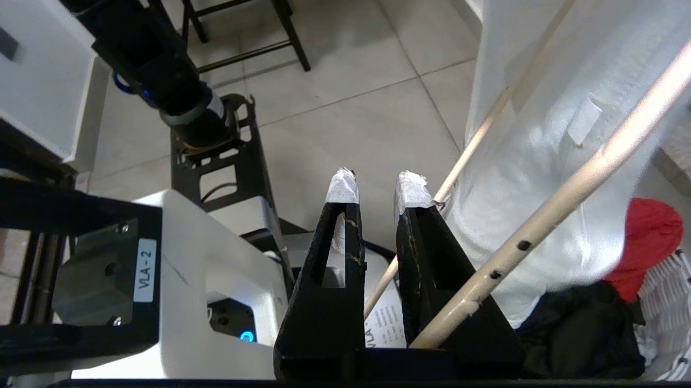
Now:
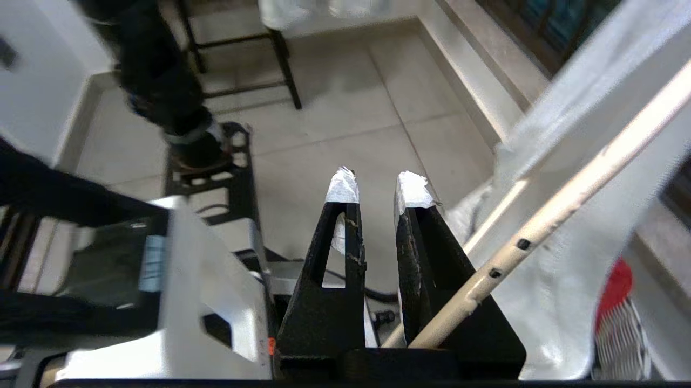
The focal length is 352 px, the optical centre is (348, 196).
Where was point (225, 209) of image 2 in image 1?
[235, 187]
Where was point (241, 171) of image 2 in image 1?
[247, 146]
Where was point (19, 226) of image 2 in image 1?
hidden
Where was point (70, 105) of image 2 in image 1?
[80, 91]
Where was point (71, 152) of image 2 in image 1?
[88, 137]
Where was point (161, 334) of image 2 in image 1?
[158, 347]
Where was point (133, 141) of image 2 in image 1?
[145, 122]
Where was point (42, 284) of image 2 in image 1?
hidden
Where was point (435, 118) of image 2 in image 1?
[453, 65]
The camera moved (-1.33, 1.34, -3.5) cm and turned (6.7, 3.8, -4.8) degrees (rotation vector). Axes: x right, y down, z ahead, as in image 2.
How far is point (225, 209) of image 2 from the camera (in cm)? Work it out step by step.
Same point in image 1: (235, 187)
Lens distortion: small
With the camera's turn undone = (235, 187) rotated by (-6.7, -3.8, 4.8) degrees = (208, 218)
Shift in x = 208 - 225 = -17 px
Pixels from centre = 208 - 348 = -140 px
Depth = (focal length · move right - pixels from centre · move ahead) / shift = (352 · (-1.33) - (-140) · (-3.5)) / (-17) = (-468.16 - 490) / (-17) = -958.16 / (-17) = 56.4 cm
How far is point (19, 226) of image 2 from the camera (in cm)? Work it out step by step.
Same point in image 1: hidden, so can't triangulate
Depth ≈ 113.9 cm
